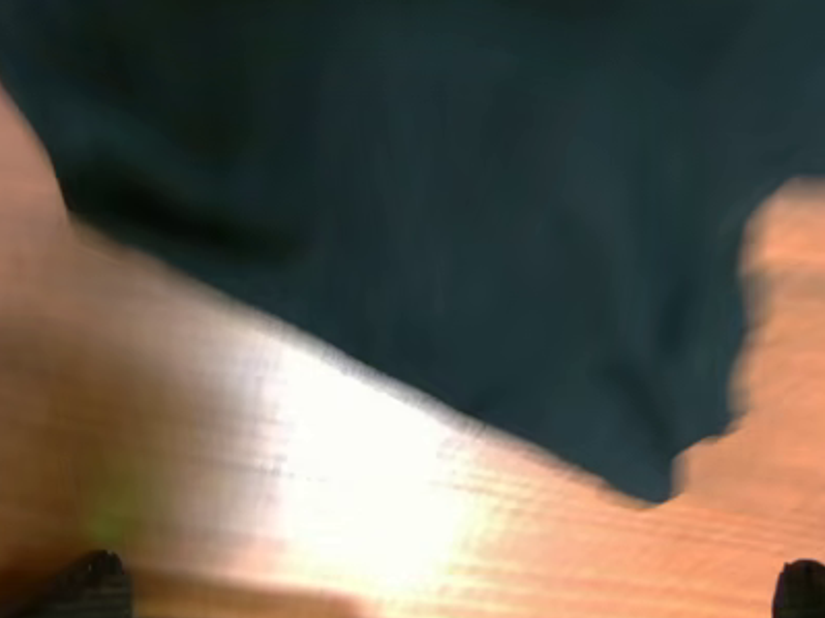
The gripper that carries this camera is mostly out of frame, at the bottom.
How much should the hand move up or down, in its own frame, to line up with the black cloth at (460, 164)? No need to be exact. 4 centimeters up.
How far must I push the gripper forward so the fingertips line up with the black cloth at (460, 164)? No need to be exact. 11 centimeters forward.
